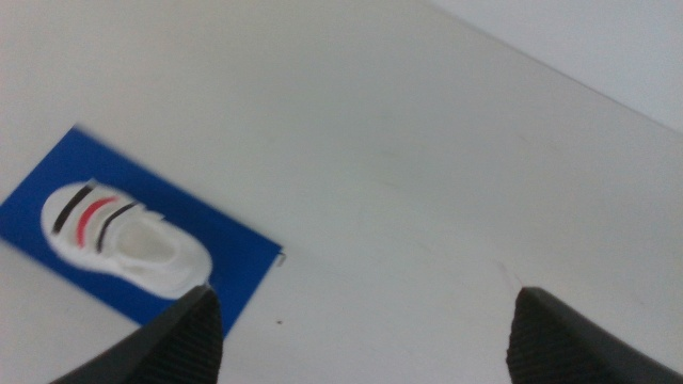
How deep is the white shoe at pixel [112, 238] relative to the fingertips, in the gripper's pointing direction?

Still 20.5 cm.

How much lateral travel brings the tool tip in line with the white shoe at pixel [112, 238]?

Roughly 16.7 cm to the left.

